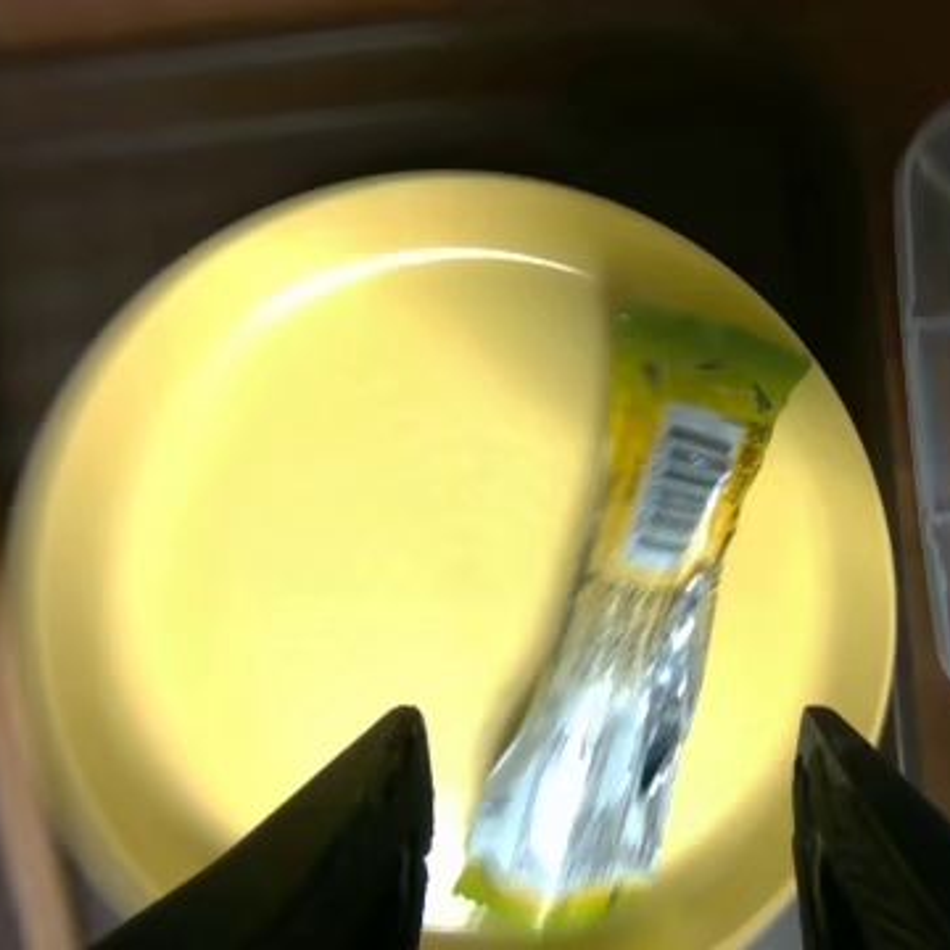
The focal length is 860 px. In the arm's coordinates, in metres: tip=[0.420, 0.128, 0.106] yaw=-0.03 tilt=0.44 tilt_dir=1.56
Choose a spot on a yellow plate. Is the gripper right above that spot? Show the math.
Yellow plate: at (302, 513)
Spot straight below the gripper: (607, 643)
Offset right in the image ≈ -0.072 m
Offset up in the image ≈ 0.026 m
Image right, in the arm's axes = (cos(yaw), sin(yaw)) = (cos(-0.03), sin(-0.03)) = (1.000, -0.030)
Image up, in the arm's axes = (-sin(yaw), cos(yaw)) = (0.030, 1.000)
Move = offset right * image right + offset up * image up = -0.072 * (1.000, -0.030) + 0.026 * (0.030, 1.000) = (-0.071, 0.028) m
Goal = tip + move = (0.420, 0.128) + (-0.071, 0.028) = (0.349, 0.156) m
Distance to move = sqrt((-0.071)^2 + 0.028^2) = 0.076 m
Lined up (within 0.02 m)? 0.076 >= 0.02, so no
